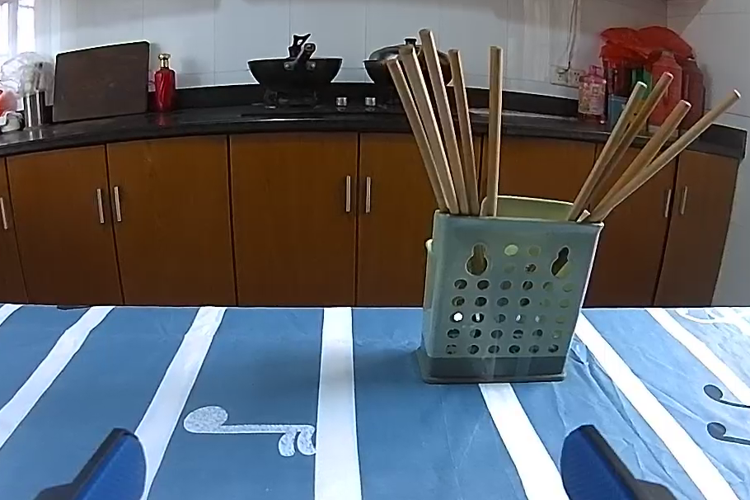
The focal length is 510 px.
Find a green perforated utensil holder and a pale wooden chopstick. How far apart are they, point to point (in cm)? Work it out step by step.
Green perforated utensil holder: pixel (505, 282), depth ≈ 38.1 cm
Pale wooden chopstick: pixel (409, 63), depth ≈ 27.2 cm
Offset in the image plane ≈ 15.1 cm
Depth offset = 38.1 − 27.2 = 10.9 cm
Straight-line distance = √(offset in the image plane² + depth offset²) = √(15.1² + 10.9²) = 18.6 cm
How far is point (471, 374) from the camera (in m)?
0.413
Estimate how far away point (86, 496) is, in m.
0.080
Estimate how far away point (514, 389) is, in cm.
40.8
